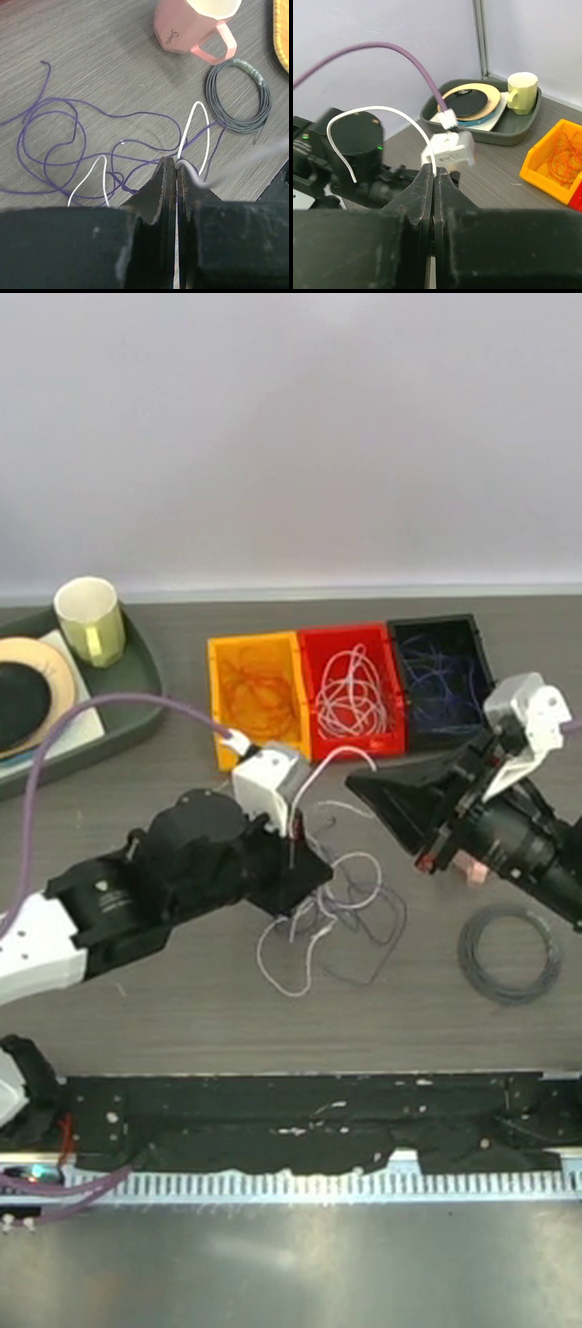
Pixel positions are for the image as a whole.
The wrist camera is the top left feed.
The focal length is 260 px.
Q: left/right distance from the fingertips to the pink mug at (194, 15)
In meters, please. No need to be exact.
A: right by 0.02 m
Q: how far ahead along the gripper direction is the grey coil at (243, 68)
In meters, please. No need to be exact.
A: ~0.26 m
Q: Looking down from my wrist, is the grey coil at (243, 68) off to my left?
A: no
